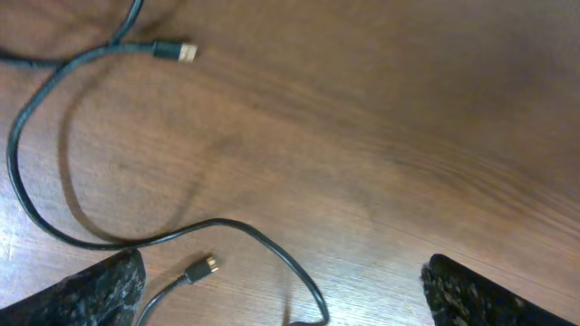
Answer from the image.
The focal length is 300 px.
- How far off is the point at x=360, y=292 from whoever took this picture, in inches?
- 12.0 in.
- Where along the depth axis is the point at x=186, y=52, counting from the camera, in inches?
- 9.2 in.
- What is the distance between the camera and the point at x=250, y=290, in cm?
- 28.0 cm.
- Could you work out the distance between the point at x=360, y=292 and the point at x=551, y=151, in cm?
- 26.9 cm.
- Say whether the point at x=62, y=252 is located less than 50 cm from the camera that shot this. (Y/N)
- Y.
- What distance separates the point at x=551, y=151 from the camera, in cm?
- 33.0 cm.
